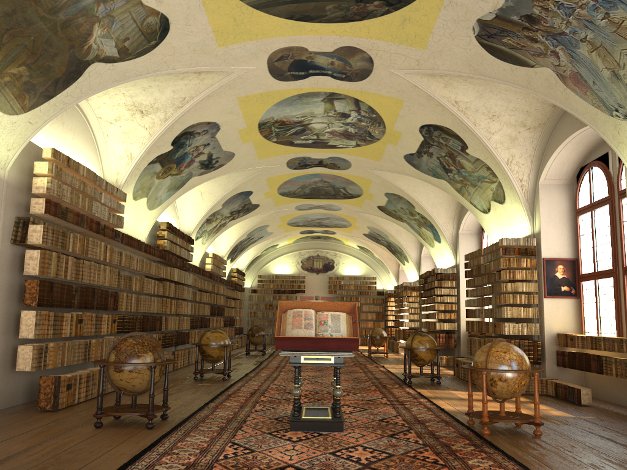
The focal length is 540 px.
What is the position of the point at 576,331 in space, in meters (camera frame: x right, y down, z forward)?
(6.48, 2.12, 13.38)

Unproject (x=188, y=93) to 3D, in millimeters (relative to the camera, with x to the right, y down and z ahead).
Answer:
(-2959, -3592, 12830)

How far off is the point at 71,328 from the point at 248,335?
15.0m

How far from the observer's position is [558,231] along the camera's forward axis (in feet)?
45.0

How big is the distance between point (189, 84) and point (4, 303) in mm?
6141

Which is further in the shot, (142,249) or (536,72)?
(142,249)

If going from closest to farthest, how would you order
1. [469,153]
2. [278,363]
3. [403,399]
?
[403,399]
[469,153]
[278,363]

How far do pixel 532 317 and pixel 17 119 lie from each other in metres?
11.9

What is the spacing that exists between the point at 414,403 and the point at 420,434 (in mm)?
3089

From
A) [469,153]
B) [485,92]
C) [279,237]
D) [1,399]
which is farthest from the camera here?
[279,237]

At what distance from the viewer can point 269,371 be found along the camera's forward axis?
56.9ft

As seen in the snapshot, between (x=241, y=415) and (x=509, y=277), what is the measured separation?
7.77 m

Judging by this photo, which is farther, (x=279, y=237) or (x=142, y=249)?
(x=279, y=237)

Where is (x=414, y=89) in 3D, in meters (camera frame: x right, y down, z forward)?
(2.41, -3.72, 12.91)

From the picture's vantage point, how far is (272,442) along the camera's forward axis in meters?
7.37

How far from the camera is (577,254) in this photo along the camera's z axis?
1365 centimetres

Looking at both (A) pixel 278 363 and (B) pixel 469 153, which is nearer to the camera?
(B) pixel 469 153

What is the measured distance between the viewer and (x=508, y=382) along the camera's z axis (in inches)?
324

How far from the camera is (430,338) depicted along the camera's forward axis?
49.5ft

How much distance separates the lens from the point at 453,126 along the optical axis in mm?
13906

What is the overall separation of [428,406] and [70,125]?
387 inches

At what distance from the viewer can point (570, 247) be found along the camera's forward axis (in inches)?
538

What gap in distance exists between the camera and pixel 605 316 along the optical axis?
12265 millimetres
